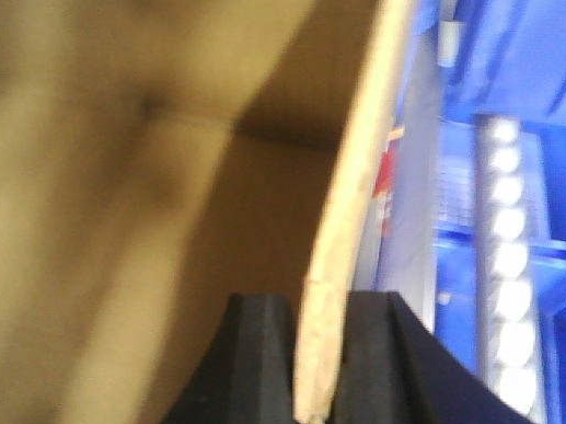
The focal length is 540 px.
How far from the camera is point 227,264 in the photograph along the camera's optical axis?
294 mm

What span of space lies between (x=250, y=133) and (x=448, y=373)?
266mm

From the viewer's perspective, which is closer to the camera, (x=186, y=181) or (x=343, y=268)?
(x=343, y=268)

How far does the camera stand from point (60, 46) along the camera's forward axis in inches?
12.03

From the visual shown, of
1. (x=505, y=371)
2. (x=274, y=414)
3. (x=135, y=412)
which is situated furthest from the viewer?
(x=505, y=371)

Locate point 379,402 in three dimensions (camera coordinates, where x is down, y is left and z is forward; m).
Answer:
(0.029, -0.015, 0.085)

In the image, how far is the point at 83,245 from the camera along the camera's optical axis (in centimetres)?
29.5

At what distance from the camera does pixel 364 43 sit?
0.26 metres

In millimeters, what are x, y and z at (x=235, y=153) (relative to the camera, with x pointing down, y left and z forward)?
(-36, 29, 331)

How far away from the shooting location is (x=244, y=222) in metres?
0.31

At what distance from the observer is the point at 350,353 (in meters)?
0.10

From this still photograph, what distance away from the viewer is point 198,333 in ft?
0.91

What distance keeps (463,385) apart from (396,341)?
1.7 centimetres

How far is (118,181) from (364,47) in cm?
15.7

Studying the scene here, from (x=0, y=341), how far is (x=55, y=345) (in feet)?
0.08

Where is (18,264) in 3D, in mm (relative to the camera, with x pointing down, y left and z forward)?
(26, 135, 287)

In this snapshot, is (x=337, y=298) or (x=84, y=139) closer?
(x=337, y=298)

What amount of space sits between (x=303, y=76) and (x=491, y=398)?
23.0 centimetres

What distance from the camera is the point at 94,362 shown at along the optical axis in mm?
270

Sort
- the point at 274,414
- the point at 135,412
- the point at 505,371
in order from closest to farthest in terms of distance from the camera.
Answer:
the point at 274,414 → the point at 135,412 → the point at 505,371

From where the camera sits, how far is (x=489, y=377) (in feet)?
1.28

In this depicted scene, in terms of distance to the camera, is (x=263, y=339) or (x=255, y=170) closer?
(x=263, y=339)

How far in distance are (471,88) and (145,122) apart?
1.066ft
